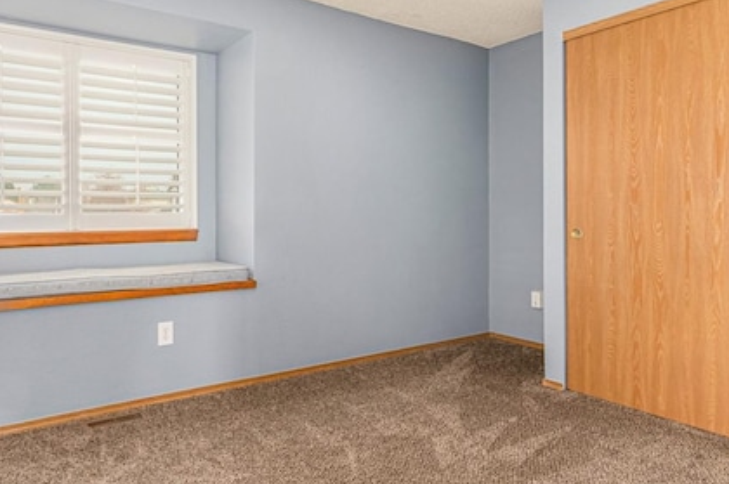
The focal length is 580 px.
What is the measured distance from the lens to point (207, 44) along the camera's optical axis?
3.33m

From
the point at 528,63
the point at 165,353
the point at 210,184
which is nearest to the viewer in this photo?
the point at 165,353

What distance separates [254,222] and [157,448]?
131 cm

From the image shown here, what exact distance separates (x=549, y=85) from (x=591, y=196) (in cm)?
66

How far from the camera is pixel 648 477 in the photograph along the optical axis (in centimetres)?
225

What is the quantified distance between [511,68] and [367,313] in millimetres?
2117

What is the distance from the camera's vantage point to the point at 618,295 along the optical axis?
298 cm

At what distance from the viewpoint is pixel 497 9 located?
11.8 feet

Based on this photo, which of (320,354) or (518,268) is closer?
(320,354)

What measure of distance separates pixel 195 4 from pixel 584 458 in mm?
2785

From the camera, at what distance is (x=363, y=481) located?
85.4 inches

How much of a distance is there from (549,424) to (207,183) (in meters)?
2.30

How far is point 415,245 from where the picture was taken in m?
4.05

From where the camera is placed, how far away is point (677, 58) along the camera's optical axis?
2664mm

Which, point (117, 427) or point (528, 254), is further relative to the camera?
point (528, 254)

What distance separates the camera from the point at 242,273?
324cm

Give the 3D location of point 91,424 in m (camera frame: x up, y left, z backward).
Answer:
(-0.84, 1.26, -2.66)

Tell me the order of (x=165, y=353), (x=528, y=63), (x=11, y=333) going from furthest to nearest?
(x=528, y=63)
(x=165, y=353)
(x=11, y=333)

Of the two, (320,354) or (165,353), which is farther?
(320,354)

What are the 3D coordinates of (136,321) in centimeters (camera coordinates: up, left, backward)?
(-40, 115, -287)

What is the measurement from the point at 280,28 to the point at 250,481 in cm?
240

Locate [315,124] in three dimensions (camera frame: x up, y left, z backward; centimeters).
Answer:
(73, 31, -349)

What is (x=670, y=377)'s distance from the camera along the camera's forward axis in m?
2.81
